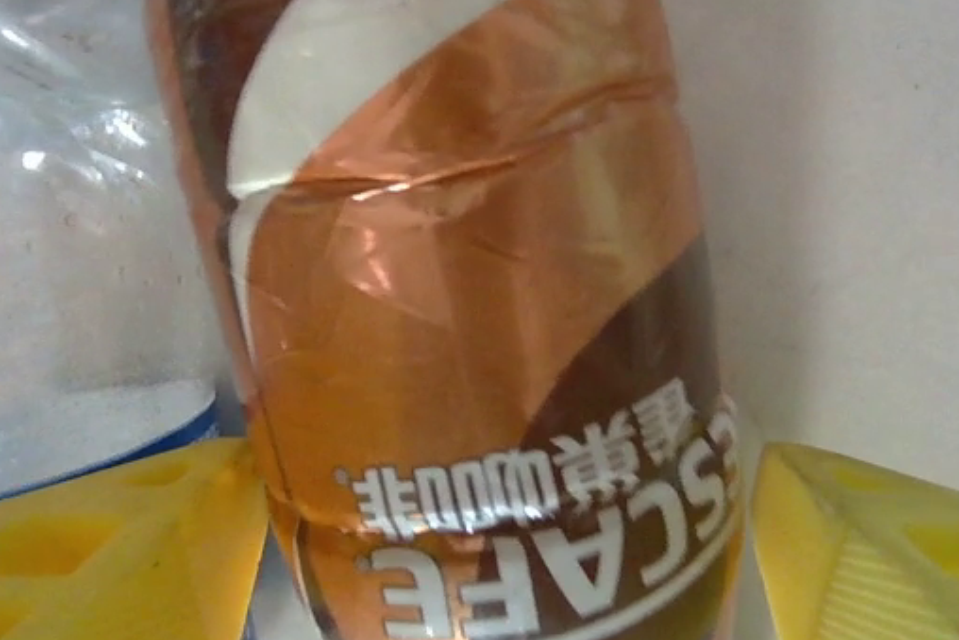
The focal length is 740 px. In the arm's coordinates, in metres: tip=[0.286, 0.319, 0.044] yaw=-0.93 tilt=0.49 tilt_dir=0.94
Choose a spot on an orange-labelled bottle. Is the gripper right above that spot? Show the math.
Orange-labelled bottle: at (469, 231)
Going straight down, the gripper lands at: (511, 476)
Error right in the image ≈ 0.001 m
Error up in the image ≈ 0.032 m
Image right, in the arm's axes = (cos(yaw), sin(yaw)) = (cos(-0.93), sin(-0.93)) = (0.598, -0.802)
Image up, in the arm's axes = (-sin(yaw), cos(yaw)) = (0.802, 0.598)
Move = error right * image right + error up * image up = 0.001 * (0.598, -0.802) + 0.032 * (0.802, 0.598) = (0.026, 0.018) m
Target = tip + move = (0.286, 0.319) + (0.026, 0.018) = (0.312, 0.337) m
Distance to move = sqrt(0.026^2 + 0.018^2) = 0.032 m
Lined up (within 0.02 m)? 0.032 >= 0.02, so no
